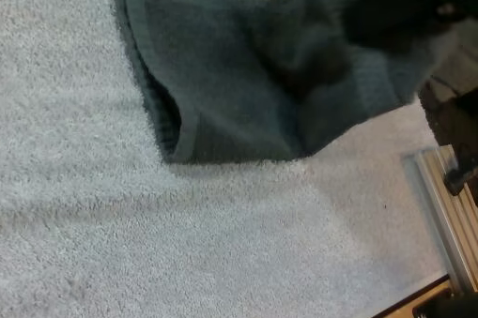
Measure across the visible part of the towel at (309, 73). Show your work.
Physical size ≈ 19.9 cm
Edges: (135, 73), (429, 73)
Apparent size = 429 − 135 = 294 px
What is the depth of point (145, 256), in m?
0.355
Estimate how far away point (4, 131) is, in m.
0.322
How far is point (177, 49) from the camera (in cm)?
40.4
